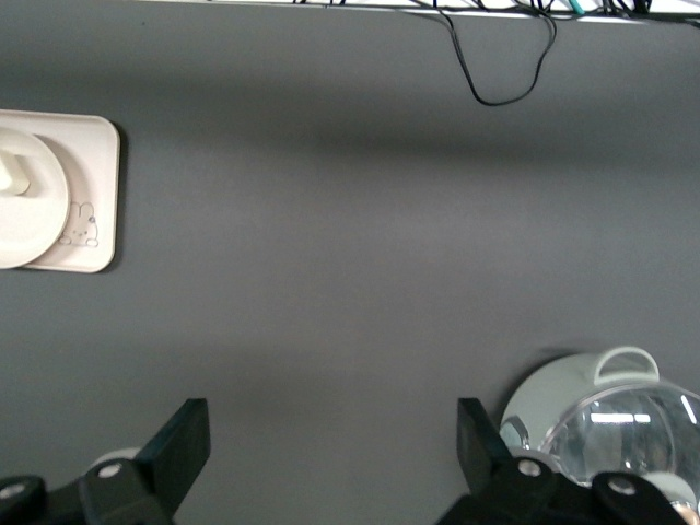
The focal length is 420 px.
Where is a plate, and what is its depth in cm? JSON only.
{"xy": [33, 213], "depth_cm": 61.4}
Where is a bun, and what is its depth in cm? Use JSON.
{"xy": [11, 175], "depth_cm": 59.7}
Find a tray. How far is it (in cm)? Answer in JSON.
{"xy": [93, 181], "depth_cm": 60.7}
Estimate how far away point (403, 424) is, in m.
0.606
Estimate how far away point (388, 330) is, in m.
0.599
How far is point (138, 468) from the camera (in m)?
0.111
